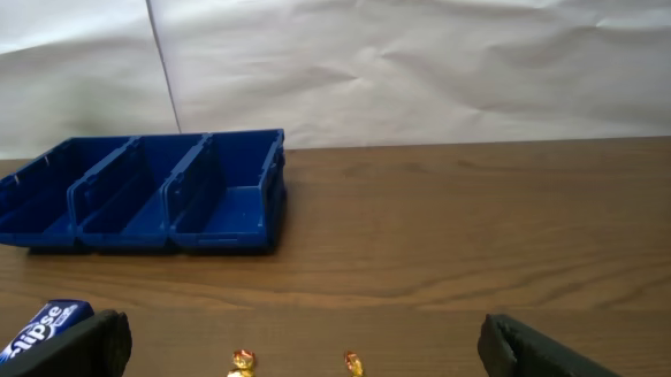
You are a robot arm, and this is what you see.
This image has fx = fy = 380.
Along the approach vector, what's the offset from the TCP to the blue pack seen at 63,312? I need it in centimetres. It's 14.4 cm.
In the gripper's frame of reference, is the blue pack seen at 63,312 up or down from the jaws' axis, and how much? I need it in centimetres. It's 14.9 cm down in the gripper's frame.
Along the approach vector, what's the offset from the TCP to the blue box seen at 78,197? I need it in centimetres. It's 24.9 cm.
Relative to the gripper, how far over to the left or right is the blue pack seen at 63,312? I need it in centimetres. It comes to 20.0 cm to the left.
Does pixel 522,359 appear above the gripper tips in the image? No.
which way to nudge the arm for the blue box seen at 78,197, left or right That's left.
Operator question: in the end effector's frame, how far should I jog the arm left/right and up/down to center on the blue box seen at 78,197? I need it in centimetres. The gripper should go 23.2 cm to the left and 10.0 cm down.
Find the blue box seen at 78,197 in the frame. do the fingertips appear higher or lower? The fingertips are lower in the frame.
